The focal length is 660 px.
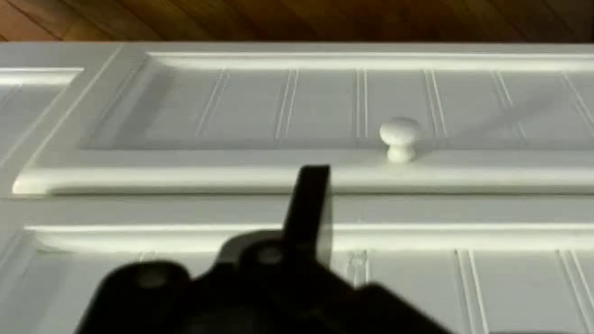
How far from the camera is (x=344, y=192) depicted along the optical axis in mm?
409

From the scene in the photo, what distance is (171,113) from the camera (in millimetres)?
507

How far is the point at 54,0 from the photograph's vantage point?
1.087 m

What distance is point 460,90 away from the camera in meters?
0.519

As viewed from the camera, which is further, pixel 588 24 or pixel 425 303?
pixel 588 24

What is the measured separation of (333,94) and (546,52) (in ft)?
0.655

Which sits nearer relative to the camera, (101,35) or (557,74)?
(557,74)

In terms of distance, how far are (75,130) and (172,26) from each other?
656 millimetres

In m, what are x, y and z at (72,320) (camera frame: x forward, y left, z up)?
(0.343, 0.106, -0.073)

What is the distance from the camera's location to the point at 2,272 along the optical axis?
36.5cm

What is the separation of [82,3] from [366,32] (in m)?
0.455

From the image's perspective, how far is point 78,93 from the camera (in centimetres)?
55.5

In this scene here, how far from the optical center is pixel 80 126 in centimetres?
48.3

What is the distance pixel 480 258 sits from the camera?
1.163 ft

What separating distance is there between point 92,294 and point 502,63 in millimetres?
373

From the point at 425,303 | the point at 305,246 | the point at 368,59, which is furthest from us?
the point at 368,59

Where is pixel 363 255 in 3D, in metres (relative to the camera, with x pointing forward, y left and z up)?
(0.363, -0.037, -0.048)

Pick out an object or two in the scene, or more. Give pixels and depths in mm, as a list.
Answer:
- topmost drawer (400, 103): 505 mm
- panel (327, 109): 502 mm
